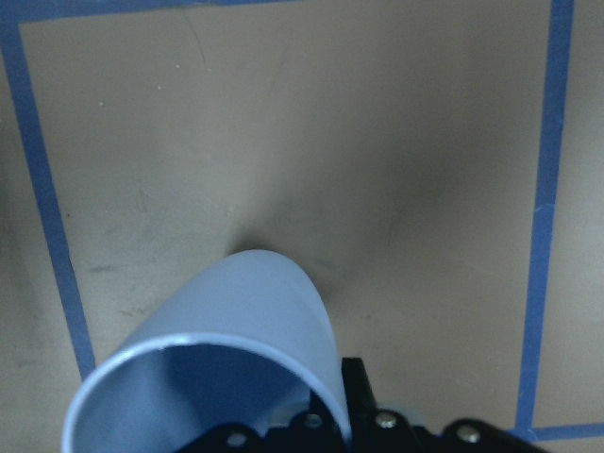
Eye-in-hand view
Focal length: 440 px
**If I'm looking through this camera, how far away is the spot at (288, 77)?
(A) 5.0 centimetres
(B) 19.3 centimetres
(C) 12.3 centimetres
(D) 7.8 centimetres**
(B)

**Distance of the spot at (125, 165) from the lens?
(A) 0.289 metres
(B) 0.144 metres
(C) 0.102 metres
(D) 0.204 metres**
(D)

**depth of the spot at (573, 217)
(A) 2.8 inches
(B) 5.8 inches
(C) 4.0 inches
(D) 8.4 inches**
(D)

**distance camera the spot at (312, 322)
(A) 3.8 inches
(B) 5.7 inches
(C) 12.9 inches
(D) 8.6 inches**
(B)

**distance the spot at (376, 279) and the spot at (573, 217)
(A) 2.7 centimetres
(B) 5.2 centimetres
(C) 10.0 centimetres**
(C)

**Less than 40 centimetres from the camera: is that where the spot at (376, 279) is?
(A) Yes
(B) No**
(A)

